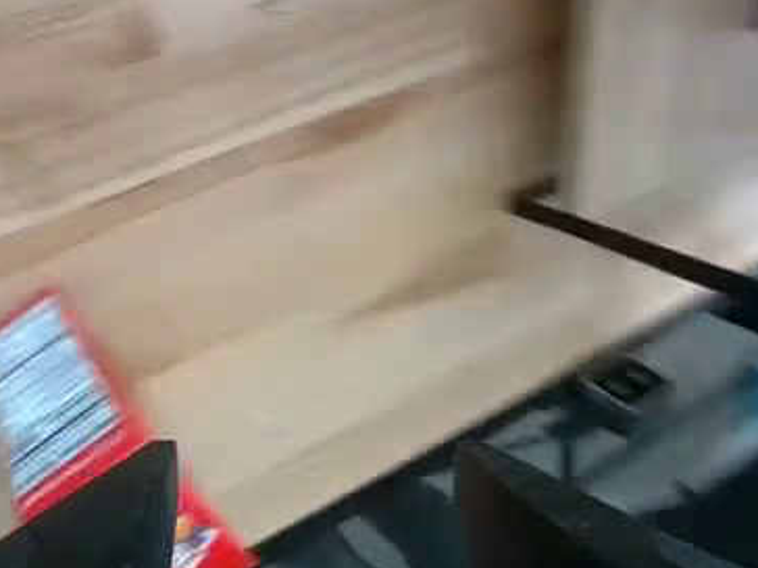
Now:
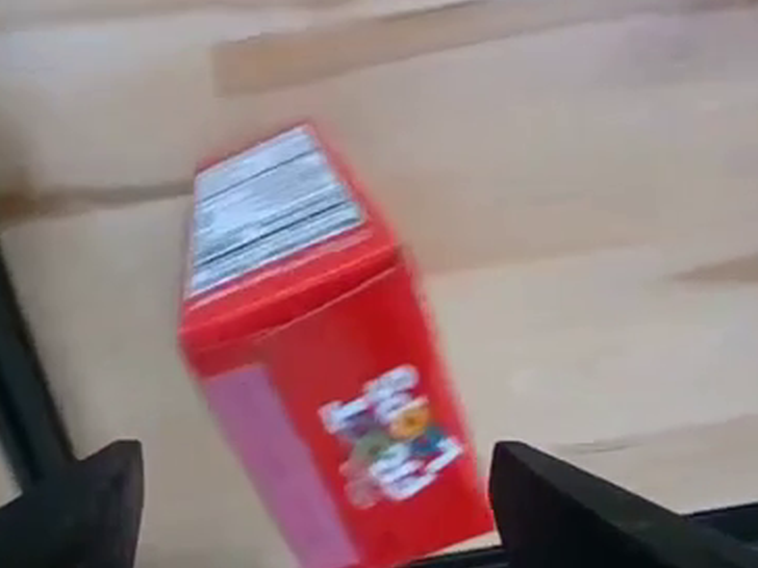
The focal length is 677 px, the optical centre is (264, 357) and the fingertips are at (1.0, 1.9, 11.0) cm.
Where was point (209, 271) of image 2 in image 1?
[31, 472]
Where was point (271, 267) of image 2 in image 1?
[71, 464]
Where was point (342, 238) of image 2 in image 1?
[111, 434]
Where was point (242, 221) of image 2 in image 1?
[33, 415]
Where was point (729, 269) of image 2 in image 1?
[369, 306]
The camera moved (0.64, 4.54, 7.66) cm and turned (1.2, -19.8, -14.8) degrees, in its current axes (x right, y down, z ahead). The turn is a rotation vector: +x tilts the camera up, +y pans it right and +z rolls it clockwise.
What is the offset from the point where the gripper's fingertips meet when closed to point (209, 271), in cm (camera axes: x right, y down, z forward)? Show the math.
In image 1: (31, 472)
Lens distortion: small
With the camera's turn undone = (31, 472) rotated by (-1.2, 19.8, 14.8) degrees = (249, 449)
Disparity in y = 449 - 271 = 178 px
Pixels from centre = 449 - 357 = 92 px
Depth = (focal length * move down - pixels from centre * move ahead) / disparity = (677 * 4.54 - 92 * 7.66) / 178 = (3073.58 - 704.72) / 178 = 2368.86 / 178 = 13.3 cm
Right of the camera = (x - centre x) * depth / focal length = (209 - 264) * 13.3 / 677 = -1.1 cm
Down from the camera = (y - centre y) * depth / focal length = (271 - 357) * 13.3 / 677 = -1.7 cm
Offset = (right, down, depth) - fingertips = (-1.1, -1.7, 13.3) - (1.0, 1.9, 11.0) = (-2.1, -3.6, 2.3) cm
If I closed now, would that point be between the fingertips? no
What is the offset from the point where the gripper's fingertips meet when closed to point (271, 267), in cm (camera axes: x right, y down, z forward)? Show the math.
In image 1: (71, 464)
Lens distortion: small
With the camera's turn undone = (71, 464) rotated by (-1.2, 19.8, 14.8) degrees = (286, 452)
Disparity in y = 452 - 267 = 185 px
Pixels from centre = 452 - 357 = 95 px
Depth = (focal length * move down - pixels from centre * move ahead) / disparity = (677 * 4.54 - 95 * 7.66) / 185 = (3073.58 - 727.7) / 185 = 2345.88 / 185 = 12.7 cm
Right of the camera = (x - centre x) * depth / focal length = (271 - 264) * 12.7 / 677 = 0.1 cm
Down from the camera = (y - centre y) * depth / focal length = (267 - 357) * 12.7 / 677 = -1.7 cm
Offset = (right, down, depth) - fingertips = (0.1, -1.7, 12.7) - (1.0, 1.9, 11.0) = (-0.9, -3.6, 1.7) cm
If I closed now, would that point be between the fingertips? no
